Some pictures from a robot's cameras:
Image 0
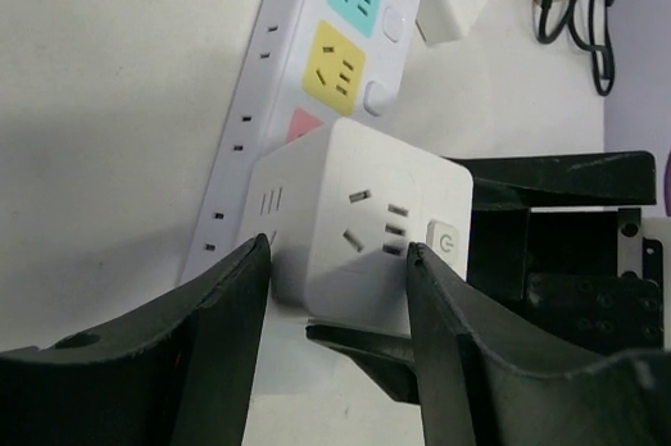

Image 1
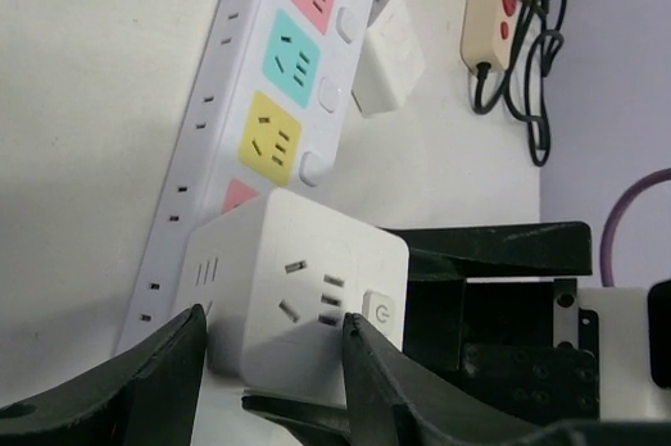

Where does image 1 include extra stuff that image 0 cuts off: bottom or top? top
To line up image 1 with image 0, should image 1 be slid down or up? up
